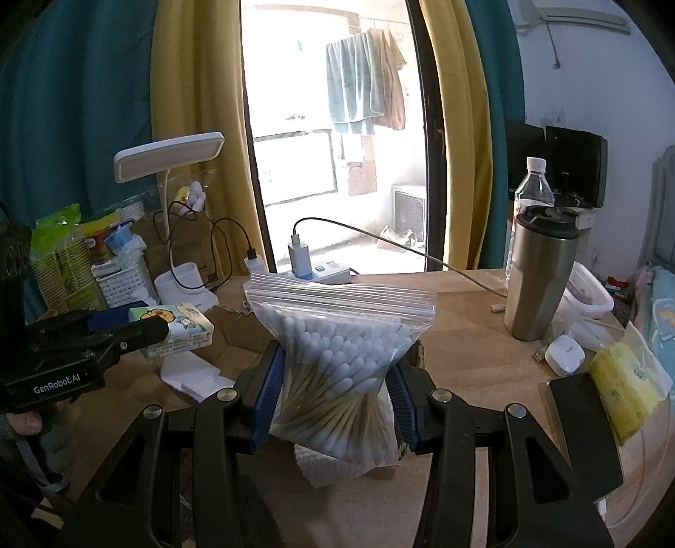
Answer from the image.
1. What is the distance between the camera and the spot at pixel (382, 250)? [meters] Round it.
roughly 2.18 m
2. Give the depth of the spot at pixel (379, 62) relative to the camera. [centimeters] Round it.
roughly 121 cm
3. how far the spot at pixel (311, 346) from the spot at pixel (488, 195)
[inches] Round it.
roughly 40 in
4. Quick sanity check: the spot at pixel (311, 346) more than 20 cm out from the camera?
no
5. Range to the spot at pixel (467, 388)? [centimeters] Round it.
roughly 24 cm
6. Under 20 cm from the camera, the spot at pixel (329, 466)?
yes
